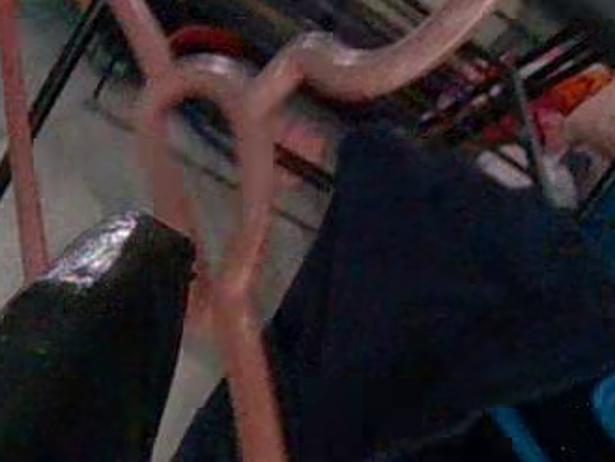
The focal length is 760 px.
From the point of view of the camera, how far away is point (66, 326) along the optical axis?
7.1cm

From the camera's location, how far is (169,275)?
0.092 meters

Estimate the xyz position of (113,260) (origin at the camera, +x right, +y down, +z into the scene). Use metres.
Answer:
(-0.021, 0.003, 0.084)

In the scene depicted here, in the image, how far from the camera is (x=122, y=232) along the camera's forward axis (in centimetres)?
9.1

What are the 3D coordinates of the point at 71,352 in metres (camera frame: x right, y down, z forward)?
(-0.021, 0.011, 0.070)

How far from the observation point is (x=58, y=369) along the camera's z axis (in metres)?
0.068

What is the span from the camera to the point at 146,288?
8.4cm

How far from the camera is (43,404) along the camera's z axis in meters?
0.066

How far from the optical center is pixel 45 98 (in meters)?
0.692

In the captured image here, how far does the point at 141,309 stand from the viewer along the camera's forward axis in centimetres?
8.2

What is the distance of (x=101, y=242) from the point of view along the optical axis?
0.088 m
